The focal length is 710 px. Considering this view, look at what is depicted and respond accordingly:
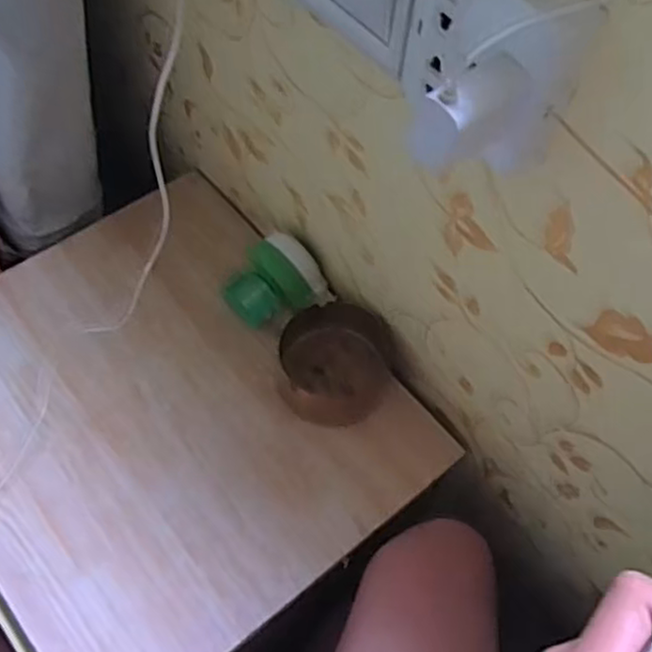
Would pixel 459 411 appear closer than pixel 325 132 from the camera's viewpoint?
No

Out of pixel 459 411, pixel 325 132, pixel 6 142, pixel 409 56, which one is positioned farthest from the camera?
pixel 6 142

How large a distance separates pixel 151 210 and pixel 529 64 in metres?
0.462

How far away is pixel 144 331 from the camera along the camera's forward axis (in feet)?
2.024

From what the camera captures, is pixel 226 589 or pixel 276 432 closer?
pixel 226 589

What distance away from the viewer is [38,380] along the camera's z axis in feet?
1.921

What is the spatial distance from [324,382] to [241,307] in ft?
0.319

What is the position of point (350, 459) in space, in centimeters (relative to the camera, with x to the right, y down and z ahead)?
(2.0, 11.0, 57.5)

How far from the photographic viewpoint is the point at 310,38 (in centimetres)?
46.9

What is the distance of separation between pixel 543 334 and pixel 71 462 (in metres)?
0.373

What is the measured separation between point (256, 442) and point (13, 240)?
343 mm

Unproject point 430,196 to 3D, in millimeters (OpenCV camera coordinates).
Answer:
(67, -82, 453)

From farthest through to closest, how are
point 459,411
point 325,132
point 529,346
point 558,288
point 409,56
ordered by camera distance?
point 459,411, point 325,132, point 529,346, point 558,288, point 409,56

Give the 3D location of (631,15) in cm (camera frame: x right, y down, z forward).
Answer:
(12.0, -12.1, 28.1)

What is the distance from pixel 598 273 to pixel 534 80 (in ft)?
0.374

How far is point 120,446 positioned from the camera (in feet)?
1.873

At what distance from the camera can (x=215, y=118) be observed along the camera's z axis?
0.635 meters

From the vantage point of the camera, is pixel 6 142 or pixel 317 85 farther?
pixel 6 142

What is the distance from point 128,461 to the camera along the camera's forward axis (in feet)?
1.856

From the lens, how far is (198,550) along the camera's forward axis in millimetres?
541

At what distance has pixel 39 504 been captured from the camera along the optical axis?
0.542 m

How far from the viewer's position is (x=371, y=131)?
472 mm

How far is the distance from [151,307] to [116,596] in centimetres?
24.2
